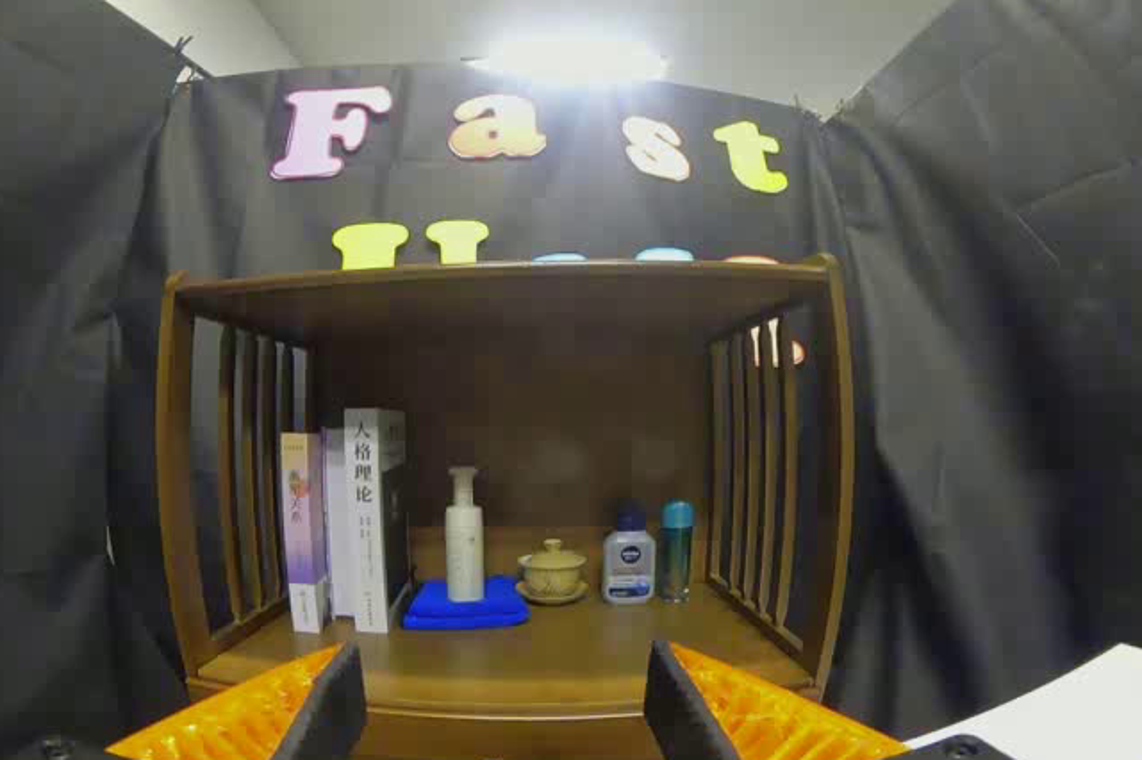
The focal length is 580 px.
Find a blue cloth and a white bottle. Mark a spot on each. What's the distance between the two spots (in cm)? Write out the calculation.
Blue cloth: at (498, 609), depth: about 61.8 cm
White bottle: at (468, 537), depth: about 67.0 cm
Gap in the image plane: about 9.0 cm
Depth gap = 67.0 - 61.8 = 5.2 cm
Straight-line distance = sqrt(gap in the image plane^2 + depth gap^2) = sqrt(9.0^2 + 5.2^2) = 10.4 cm
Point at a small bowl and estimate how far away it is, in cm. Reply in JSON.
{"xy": [554, 564], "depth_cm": 67.9}
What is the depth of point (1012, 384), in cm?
82.5
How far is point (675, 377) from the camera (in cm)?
77.5
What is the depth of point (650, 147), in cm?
135.6
